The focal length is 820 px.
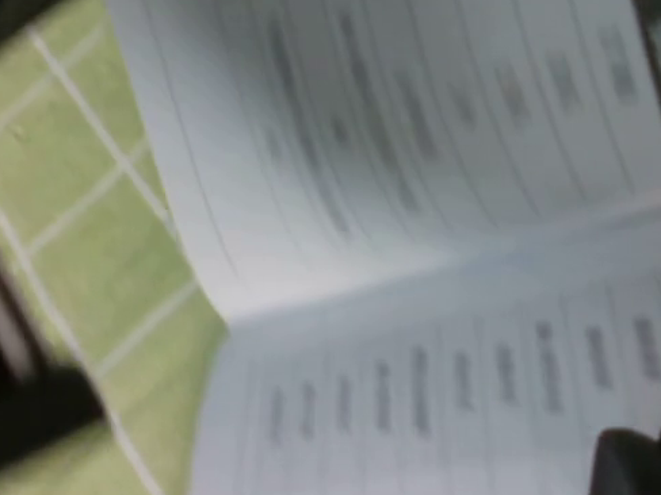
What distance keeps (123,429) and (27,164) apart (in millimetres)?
83

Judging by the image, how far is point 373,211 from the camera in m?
0.19

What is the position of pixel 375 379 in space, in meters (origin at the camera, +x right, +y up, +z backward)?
(0.010, -0.029, -0.178)

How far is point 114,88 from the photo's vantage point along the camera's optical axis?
0.734 feet

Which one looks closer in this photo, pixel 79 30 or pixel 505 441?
pixel 505 441

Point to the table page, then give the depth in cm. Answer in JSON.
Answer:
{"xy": [463, 376], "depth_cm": 17.1}

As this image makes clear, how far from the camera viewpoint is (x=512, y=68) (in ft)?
0.59

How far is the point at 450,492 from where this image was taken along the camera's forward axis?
0.16 metres

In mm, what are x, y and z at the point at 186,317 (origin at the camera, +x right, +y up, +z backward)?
(-35, -17, -197)

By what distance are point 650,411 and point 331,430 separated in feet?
0.21

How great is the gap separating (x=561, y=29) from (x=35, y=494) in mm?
162

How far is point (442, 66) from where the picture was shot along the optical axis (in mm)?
185

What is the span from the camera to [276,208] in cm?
19.8

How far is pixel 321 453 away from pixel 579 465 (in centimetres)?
5.4

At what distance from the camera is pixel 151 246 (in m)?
0.20

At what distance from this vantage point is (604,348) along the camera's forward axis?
161 millimetres

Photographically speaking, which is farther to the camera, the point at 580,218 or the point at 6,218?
the point at 6,218
